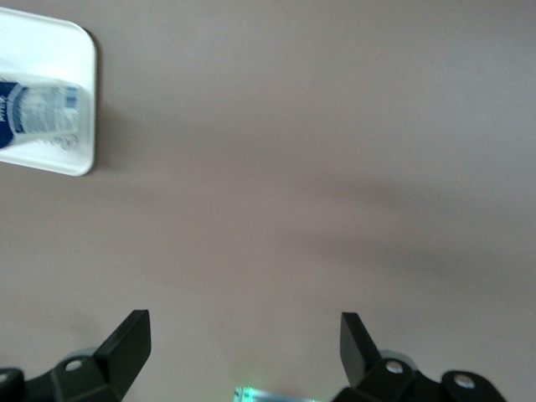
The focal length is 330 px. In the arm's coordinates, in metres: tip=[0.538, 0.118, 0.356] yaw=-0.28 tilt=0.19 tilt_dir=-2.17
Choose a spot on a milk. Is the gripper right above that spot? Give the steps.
Milk: pixel (38, 110)
Where the gripper would land: (274, 174)
Error right in the picture ≈ -0.304 m
Error up in the picture ≈ 0.101 m
Picture right, in the arm's axes = (cos(yaw), sin(yaw)) = (cos(-0.28), sin(-0.28)) = (0.961, -0.276)
Picture up, in the arm's axes = (-sin(yaw), cos(yaw)) = (0.276, 0.961)
Move = error right × picture right + error up × picture up = -0.304 × (0.961, -0.276) + 0.101 × (0.276, 0.961) = (-0.264, 0.181) m
New position = tip + move = (0.538, 0.118) + (-0.264, 0.181) = (0.274, 0.299) m
Distance to move = √((-0.264)² + 0.181²) = 0.320 m
Lined up (within 0.02 m)? 0.320 ≥ 0.02, so no
